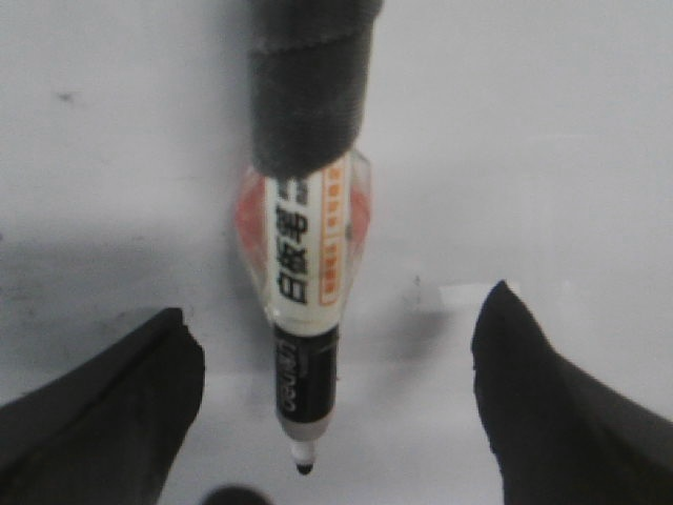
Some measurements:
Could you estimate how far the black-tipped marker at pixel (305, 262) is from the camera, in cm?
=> approx. 9.3 centimetres
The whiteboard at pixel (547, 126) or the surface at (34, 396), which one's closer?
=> the surface at (34, 396)
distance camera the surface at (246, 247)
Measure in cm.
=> approx. 11.0 centimetres
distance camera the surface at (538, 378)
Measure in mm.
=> approx. 89 millimetres
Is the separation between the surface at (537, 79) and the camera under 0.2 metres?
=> yes
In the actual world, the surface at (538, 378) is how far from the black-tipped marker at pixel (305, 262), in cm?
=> approx. 4.5 centimetres
